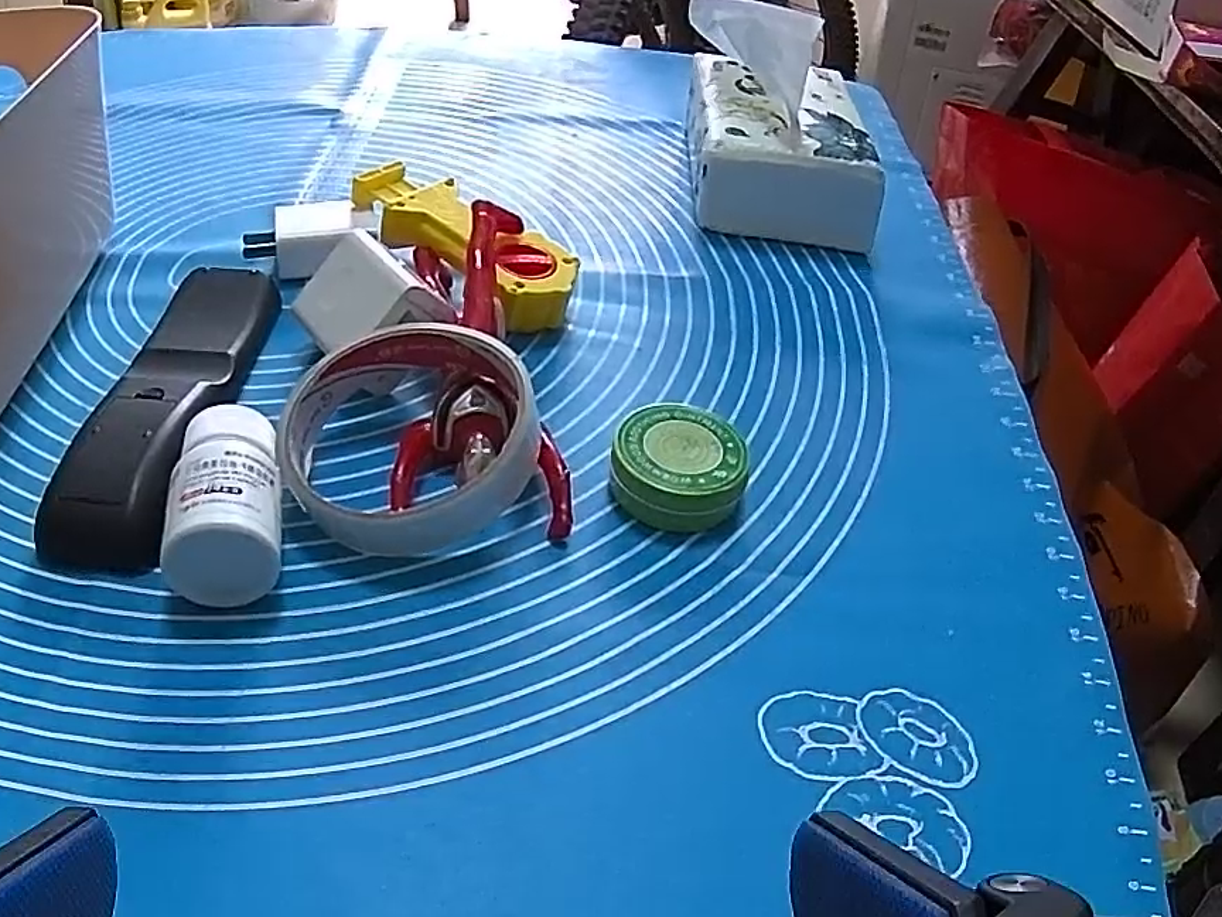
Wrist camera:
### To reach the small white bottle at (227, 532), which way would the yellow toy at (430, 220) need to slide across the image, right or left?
left

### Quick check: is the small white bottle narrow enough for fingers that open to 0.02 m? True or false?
false

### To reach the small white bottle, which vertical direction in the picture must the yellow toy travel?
down

